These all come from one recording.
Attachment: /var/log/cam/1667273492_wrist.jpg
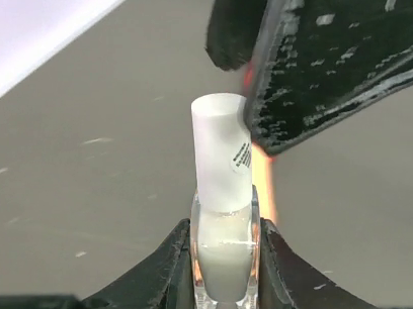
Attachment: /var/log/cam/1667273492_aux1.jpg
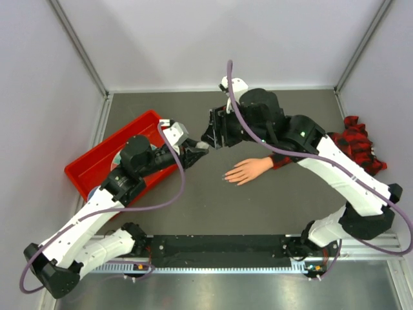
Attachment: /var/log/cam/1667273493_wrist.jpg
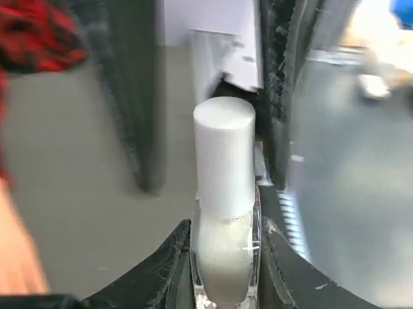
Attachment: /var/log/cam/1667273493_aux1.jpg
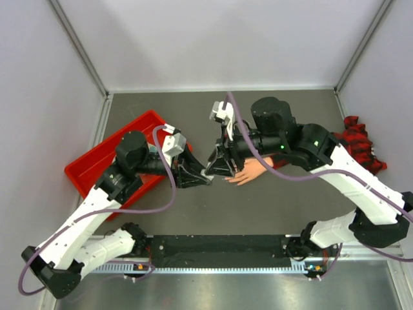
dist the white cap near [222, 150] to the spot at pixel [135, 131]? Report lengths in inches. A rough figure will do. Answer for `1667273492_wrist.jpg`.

20 in

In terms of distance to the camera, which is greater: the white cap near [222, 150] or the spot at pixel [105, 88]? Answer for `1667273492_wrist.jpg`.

the spot at pixel [105, 88]

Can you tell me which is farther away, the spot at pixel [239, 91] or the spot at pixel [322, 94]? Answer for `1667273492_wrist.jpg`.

the spot at pixel [239, 91]

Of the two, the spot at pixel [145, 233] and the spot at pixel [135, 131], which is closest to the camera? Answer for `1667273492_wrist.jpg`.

the spot at pixel [145, 233]

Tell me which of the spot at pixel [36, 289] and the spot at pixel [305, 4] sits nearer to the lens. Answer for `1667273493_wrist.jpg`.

the spot at pixel [305, 4]

